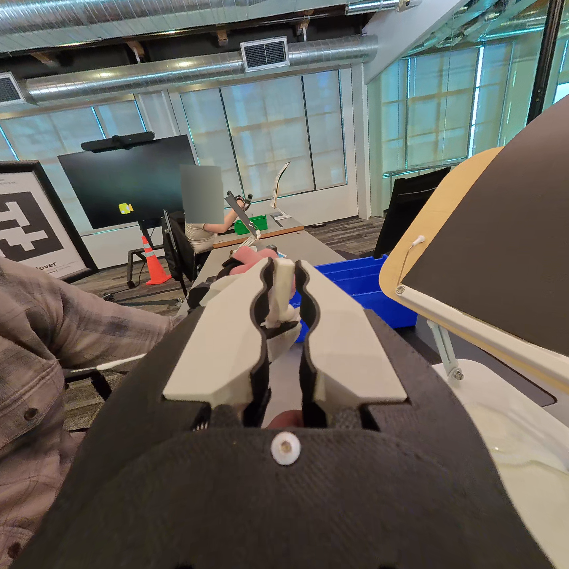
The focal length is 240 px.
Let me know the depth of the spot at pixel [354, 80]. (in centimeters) 442.2 cm, roughly.
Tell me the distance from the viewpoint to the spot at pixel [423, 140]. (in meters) 4.997 m from the camera.
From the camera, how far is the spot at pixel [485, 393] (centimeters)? I'd say 34.3 cm.
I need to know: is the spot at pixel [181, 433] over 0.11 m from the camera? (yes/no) No.
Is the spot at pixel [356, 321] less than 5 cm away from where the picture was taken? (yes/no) No.
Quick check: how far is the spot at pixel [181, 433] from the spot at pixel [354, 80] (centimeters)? Approximately 595.2 cm.
